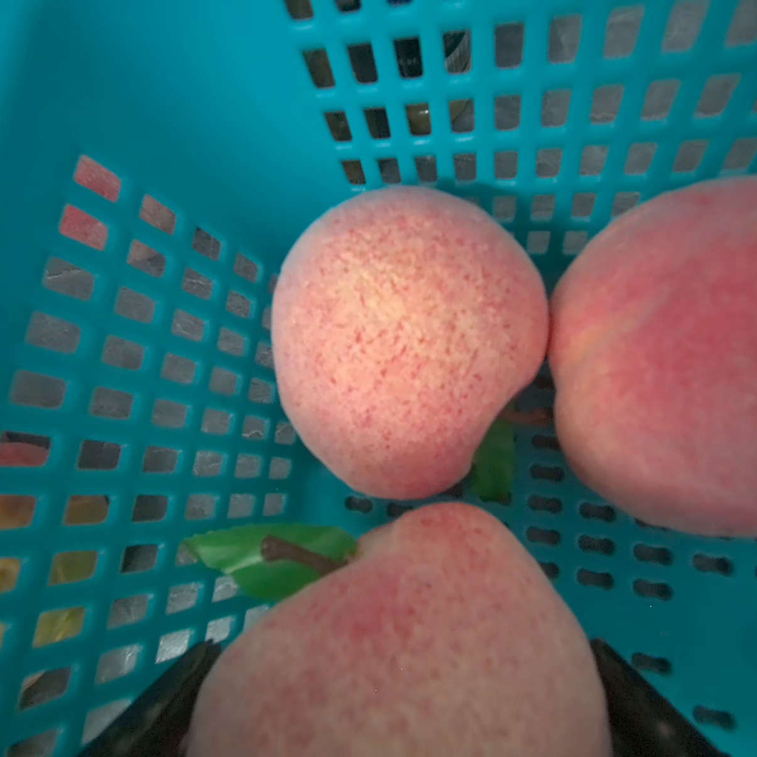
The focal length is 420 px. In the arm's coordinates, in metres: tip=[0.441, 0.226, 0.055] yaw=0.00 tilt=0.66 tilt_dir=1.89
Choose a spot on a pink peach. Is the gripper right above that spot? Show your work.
Pink peach: pixel (398, 643)
Where the gripper would land: (402, 617)
Offset right in the picture ≈ 0.007 m
Offset up in the picture ≈ 0.007 m, ignoring height (the point only appears below the landing spot because of the viewpoint)
Picture right, in the arm's axes = (cos(yaw), sin(yaw)) = (cos(0.00), sin(0.00)) = (1.000, 0.000)
Picture up, in the arm's axes = (-sin(yaw), cos(yaw)) = (0.000, 1.000)
Move = offset right · picture right + offset up · picture up = 0.007 · (1.000, 0.000) + 0.007 · (0.000, 1.000) = (0.007, 0.007) m
Target = tip + move = (0.441, 0.226) + (0.007, 0.007) = (0.448, 0.233) m
Distance to move = √(0.007² + 0.007²) = 0.010 m
Lined up (within 0.02 m)? 0.010 < 0.02, so yes
